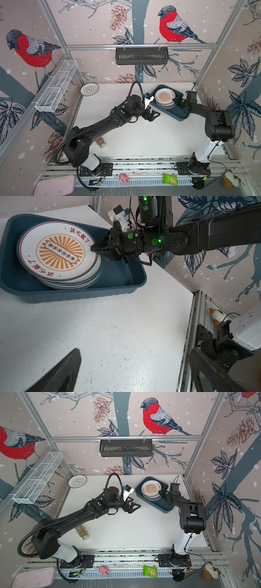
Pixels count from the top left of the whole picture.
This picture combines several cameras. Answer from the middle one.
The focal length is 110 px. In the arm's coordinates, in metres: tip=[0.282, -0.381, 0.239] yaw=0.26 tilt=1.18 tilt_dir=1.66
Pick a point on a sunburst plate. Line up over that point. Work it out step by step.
Sunburst plate: at (59, 250)
Spot straight below the gripper: (94, 374)
Gap right in the image: about -0.157 m
Gap up in the image: about 0.253 m
Image right, in the arm's axes = (cos(yaw), sin(yaw)) = (cos(0.26), sin(0.26)) = (0.966, 0.257)
Image up, in the arm's axes = (-sin(yaw), cos(yaw)) = (-0.257, 0.966)
Move = gap right * image right + gap up * image up = -0.157 * (0.966, 0.257) + 0.253 * (-0.257, 0.966) = (-0.217, 0.204) m
Target = tip + move = (0.282, -0.381) + (-0.217, 0.204) = (0.065, -0.177) m
Distance to move = sqrt((-0.217)^2 + 0.204^2) = 0.298 m
Lined up before the move (within 0.02 m)? 0.298 >= 0.02, so no
